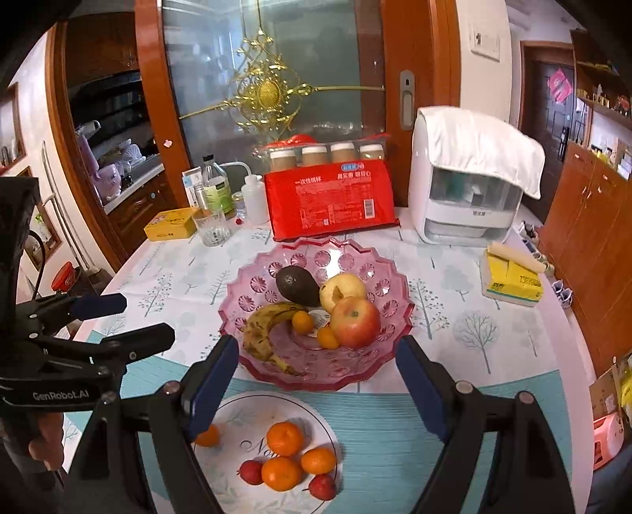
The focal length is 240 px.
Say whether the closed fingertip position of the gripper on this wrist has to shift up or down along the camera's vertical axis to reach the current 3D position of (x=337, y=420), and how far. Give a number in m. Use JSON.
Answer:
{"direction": "down", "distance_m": 0.155}

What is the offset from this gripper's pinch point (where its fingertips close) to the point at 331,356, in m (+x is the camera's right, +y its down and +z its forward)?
(0.019, 0.083, 0.199)

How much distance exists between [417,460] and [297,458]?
151 millimetres

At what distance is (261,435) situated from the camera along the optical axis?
0.847 ft

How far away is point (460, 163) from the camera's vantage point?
1.114 feet

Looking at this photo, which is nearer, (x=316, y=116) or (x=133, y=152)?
(x=316, y=116)

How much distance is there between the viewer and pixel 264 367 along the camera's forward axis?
267 mm

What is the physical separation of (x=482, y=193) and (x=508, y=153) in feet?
0.36

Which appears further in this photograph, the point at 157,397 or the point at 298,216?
the point at 298,216

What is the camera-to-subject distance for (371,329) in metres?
0.29

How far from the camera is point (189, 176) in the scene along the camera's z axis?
25.41 inches

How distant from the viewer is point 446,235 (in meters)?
0.49

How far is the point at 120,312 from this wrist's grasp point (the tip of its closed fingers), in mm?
189

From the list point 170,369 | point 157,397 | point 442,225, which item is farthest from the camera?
point 442,225

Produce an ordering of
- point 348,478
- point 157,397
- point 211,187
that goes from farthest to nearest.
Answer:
point 211,187 → point 348,478 → point 157,397

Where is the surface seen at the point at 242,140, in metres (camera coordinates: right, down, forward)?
(-0.218, -0.383, 0.608)

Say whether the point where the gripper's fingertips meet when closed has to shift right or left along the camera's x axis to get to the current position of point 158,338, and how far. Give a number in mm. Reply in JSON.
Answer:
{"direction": "left", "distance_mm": 100}

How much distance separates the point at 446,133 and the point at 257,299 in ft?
1.44

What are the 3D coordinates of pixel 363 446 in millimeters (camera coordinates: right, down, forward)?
(58, 217, 240)

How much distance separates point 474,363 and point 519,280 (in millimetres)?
190

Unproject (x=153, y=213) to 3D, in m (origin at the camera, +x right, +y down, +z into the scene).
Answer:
(-1.161, -0.416, 1.388)

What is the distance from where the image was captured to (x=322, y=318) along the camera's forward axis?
0.39 meters

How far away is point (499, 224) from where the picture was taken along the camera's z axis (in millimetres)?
416

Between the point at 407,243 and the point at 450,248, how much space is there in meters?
0.10

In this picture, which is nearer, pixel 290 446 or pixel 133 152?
pixel 290 446

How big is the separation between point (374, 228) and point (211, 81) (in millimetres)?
623

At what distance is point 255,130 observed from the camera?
58.1 centimetres
